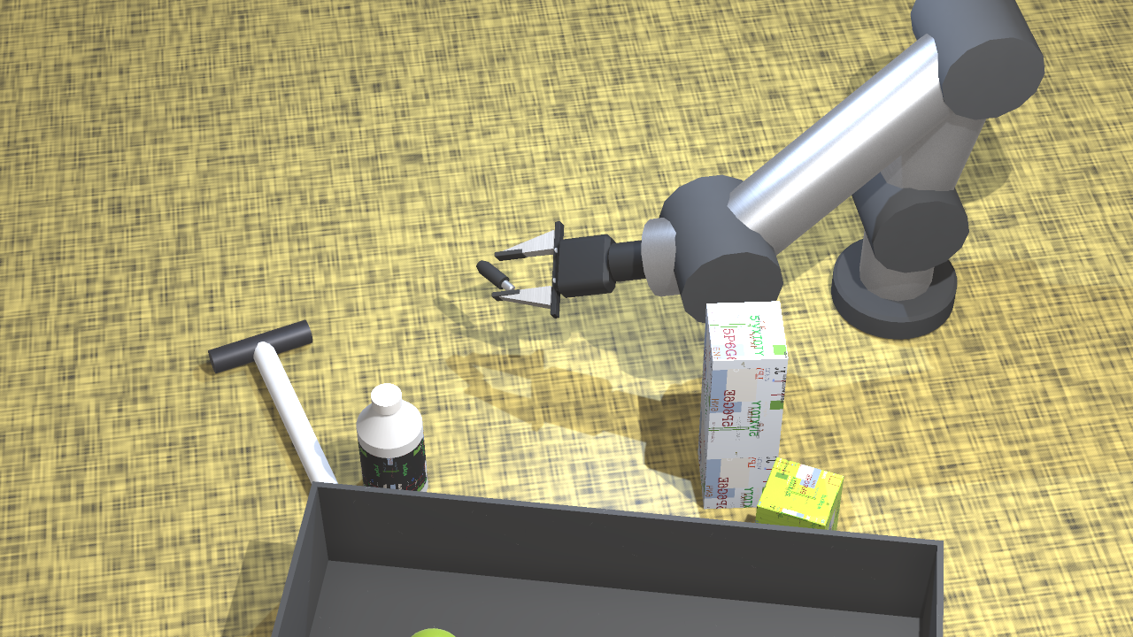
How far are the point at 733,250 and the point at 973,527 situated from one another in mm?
378

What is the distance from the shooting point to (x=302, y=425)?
220.5 cm

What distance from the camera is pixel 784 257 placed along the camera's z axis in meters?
2.405

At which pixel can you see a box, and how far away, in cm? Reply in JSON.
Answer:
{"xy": [741, 401], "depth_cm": 203.7}

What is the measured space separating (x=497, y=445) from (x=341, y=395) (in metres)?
0.183

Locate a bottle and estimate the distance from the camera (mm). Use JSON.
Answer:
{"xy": [391, 442], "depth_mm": 2087}

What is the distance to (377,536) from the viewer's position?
2.075m

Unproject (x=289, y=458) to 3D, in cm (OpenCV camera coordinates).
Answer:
(-28.9, 14.6, 220.8)

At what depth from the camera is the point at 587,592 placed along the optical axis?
2.085m

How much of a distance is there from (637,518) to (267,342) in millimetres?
510

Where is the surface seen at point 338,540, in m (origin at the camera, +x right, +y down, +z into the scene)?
(-0.224, 0.218, 2.087)

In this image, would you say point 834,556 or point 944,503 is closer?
point 834,556

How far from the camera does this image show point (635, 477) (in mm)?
2187

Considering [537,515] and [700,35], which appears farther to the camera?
[700,35]

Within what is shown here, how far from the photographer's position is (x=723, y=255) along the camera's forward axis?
81.22 inches

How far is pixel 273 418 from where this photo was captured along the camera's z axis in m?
2.247

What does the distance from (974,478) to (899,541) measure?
0.773 ft

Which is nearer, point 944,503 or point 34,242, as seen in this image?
point 944,503

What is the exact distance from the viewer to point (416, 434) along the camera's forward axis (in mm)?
2099
